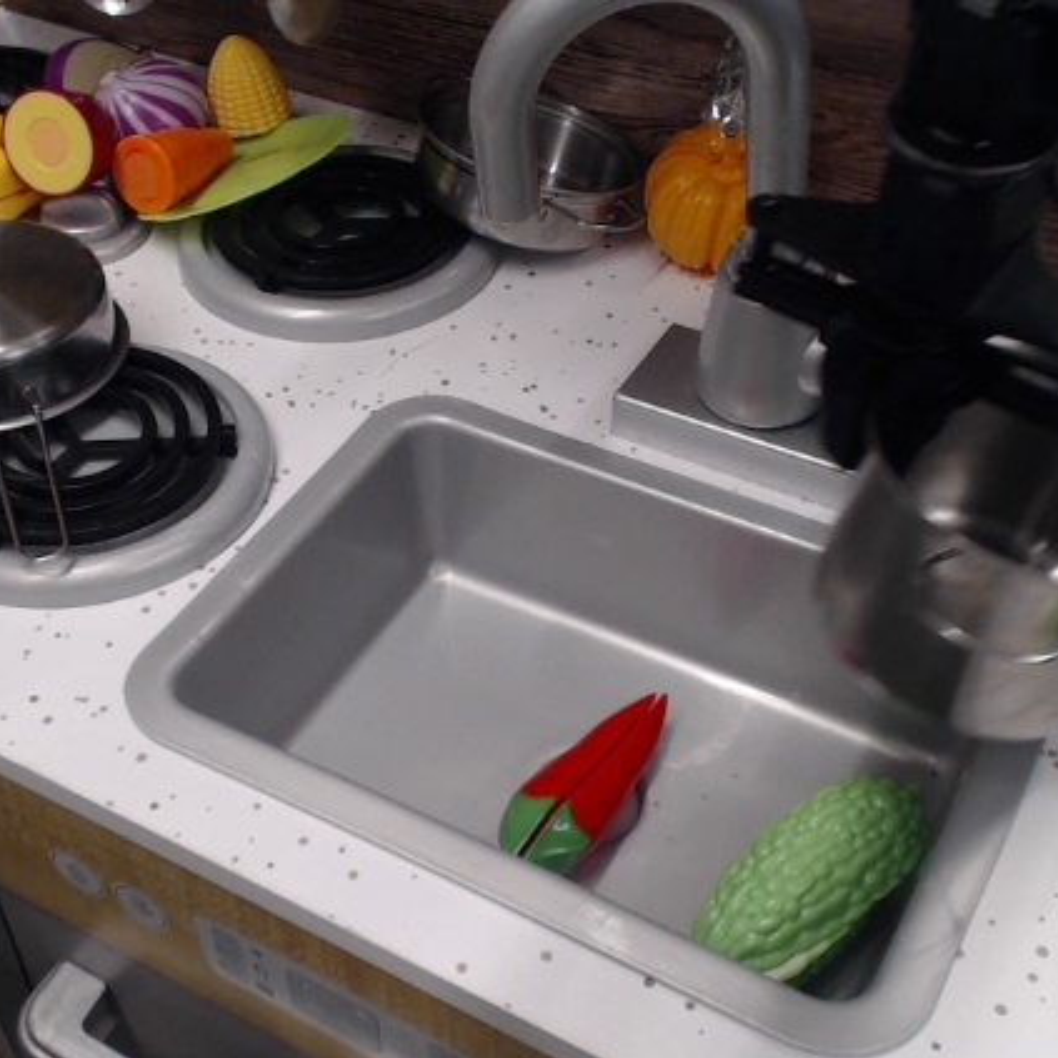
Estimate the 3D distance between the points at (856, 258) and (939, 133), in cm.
4.8
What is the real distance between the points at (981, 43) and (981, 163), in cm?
2.6
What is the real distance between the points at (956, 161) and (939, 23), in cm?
3.0
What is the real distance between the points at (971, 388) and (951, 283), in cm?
3.6
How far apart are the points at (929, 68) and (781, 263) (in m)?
0.08
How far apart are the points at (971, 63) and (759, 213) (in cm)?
8.0
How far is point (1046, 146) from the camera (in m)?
0.34
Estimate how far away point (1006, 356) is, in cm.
39.1
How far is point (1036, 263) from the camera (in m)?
0.39
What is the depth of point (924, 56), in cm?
33.7
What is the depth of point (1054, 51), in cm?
32.5
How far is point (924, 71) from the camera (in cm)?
33.9
